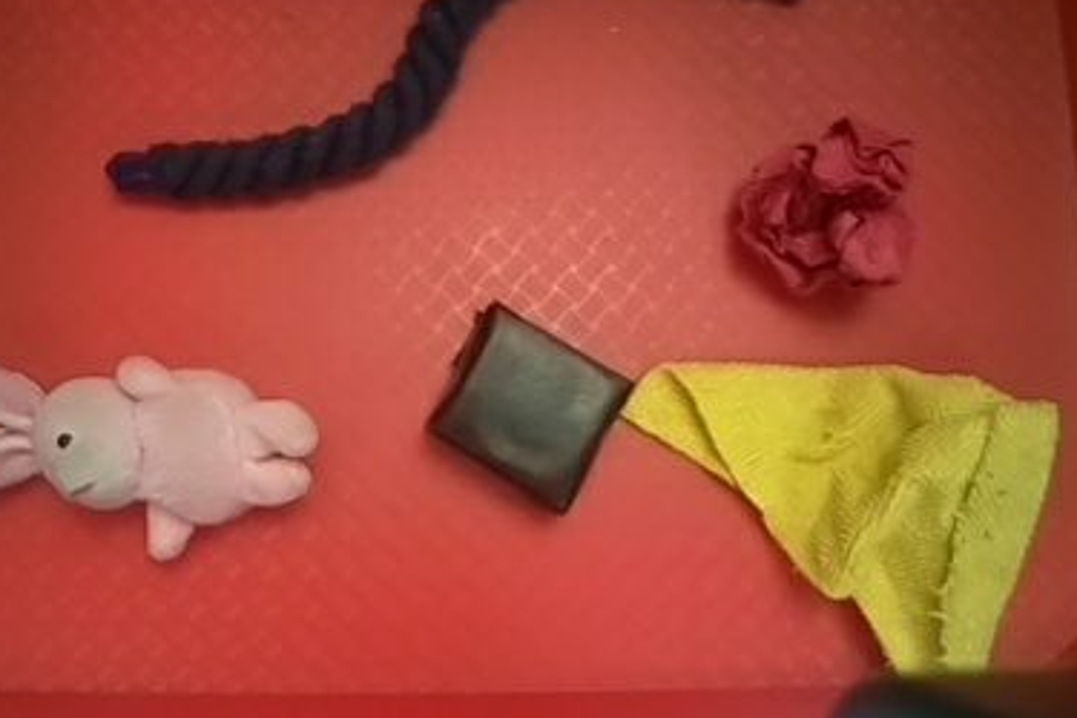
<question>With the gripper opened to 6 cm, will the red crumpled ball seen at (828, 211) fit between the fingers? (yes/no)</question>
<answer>yes</answer>
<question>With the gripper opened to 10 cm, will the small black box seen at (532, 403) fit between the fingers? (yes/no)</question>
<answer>yes</answer>
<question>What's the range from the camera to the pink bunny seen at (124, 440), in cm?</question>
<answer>about 24.1 cm</answer>
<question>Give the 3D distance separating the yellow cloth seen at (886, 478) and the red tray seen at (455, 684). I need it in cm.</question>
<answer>about 13.3 cm</answer>
